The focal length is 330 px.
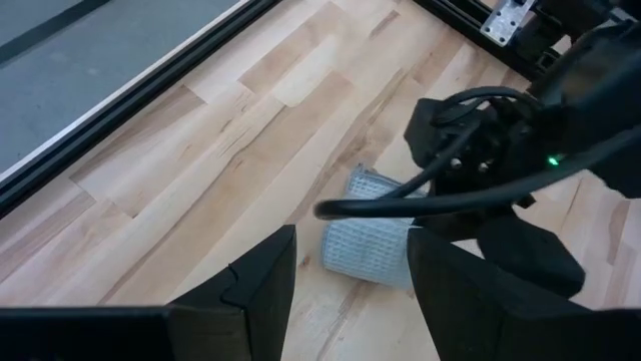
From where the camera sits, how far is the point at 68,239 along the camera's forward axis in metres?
0.34

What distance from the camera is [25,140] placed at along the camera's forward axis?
3.863 feet

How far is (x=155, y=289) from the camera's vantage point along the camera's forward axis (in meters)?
0.34

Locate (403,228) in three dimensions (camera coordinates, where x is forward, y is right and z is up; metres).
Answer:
(0.340, 0.084, -0.046)

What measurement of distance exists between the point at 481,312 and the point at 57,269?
0.40 meters

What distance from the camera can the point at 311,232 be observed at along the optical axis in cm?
38.8

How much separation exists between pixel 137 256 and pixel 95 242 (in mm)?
46

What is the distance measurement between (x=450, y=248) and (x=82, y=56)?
1703 millimetres

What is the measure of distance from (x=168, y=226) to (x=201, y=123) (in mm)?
135

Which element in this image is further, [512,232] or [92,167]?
[92,167]

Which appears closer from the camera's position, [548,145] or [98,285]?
[548,145]

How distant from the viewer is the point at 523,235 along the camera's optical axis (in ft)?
0.63

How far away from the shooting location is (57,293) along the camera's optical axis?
1.047ft

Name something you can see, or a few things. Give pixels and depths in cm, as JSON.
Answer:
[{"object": "waffle-textured towel", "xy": [366, 246], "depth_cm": 33.9}]

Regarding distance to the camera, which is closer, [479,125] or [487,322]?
[487,322]

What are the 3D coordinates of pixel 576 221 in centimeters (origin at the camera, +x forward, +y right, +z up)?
(46.3, 36.5, -5.3)

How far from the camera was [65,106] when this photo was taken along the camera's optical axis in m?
1.25

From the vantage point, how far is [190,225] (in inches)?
14.39
